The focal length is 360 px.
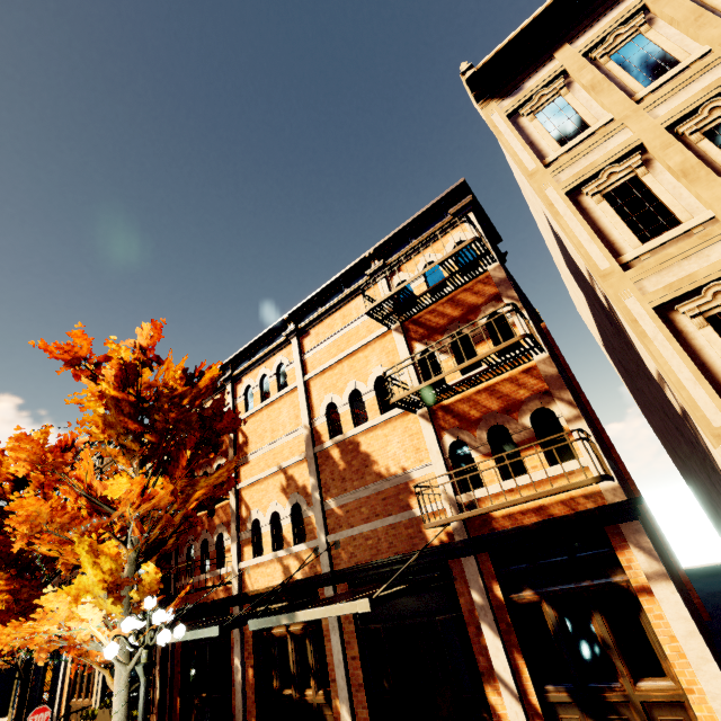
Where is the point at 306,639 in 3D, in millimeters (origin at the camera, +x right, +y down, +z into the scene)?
(-1430, 7450, 9633)

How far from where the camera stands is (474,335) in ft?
29.0

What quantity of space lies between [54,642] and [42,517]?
2.45 m

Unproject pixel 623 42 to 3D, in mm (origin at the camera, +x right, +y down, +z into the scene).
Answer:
(5533, -6694, 7582)

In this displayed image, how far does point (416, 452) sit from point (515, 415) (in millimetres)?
2557

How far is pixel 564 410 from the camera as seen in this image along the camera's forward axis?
7.07 m

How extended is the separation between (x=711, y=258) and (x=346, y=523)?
9.30 metres

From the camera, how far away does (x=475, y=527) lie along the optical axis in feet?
25.1

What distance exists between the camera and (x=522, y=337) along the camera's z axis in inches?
266

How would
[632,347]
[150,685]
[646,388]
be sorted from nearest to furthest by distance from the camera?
[632,347] < [646,388] < [150,685]

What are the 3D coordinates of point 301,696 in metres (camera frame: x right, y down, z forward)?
(-1.53, 8.68, 9.30)

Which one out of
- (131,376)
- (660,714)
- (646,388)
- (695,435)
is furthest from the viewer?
(646,388)

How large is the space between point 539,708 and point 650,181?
9491 millimetres

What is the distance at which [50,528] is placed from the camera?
7898 millimetres

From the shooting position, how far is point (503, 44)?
28.3ft

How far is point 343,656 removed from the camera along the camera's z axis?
28.2ft

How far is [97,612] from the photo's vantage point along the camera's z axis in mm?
6879

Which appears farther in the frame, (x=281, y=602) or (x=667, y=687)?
(x=281, y=602)

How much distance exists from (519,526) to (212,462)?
11.8 meters

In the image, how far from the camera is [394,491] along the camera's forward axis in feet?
29.7

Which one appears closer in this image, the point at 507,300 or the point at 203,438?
the point at 507,300

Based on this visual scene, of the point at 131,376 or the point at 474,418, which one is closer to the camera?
the point at 474,418

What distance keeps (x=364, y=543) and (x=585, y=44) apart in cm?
1266
